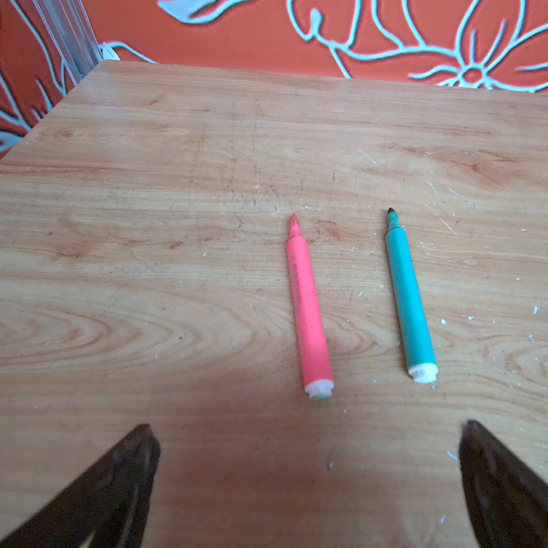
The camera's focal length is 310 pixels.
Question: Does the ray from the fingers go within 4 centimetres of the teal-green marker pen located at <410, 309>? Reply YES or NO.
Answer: NO

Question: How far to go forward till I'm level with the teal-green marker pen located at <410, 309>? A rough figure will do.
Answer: Roughly 4 inches.

